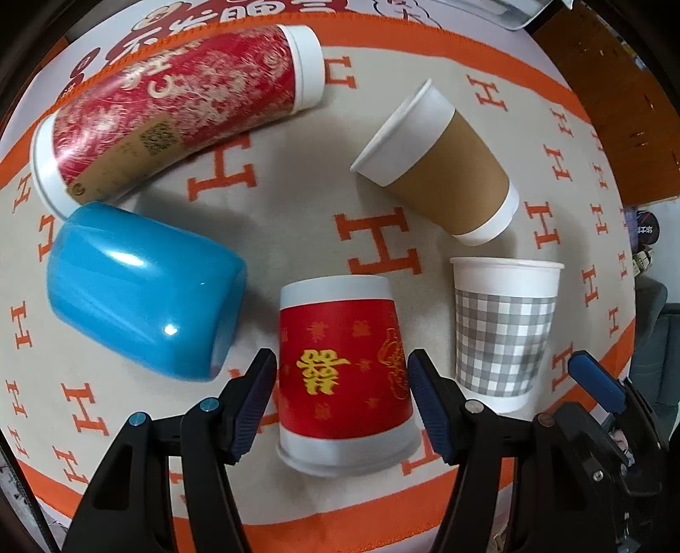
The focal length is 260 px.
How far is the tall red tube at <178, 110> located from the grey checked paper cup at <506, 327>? My estimate is 19.5 cm.
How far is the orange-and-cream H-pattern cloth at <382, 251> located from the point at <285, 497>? My estimate is 18.8 cm.
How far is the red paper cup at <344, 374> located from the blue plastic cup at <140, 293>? My estimate is 8.8 cm.
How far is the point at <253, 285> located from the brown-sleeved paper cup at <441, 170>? My estimate is 11.8 cm.
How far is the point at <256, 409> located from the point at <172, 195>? My estimate is 14.0 cm.
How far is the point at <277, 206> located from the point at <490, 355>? My estimate is 14.8 cm.
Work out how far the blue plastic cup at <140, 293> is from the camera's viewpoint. 8.3 cm.
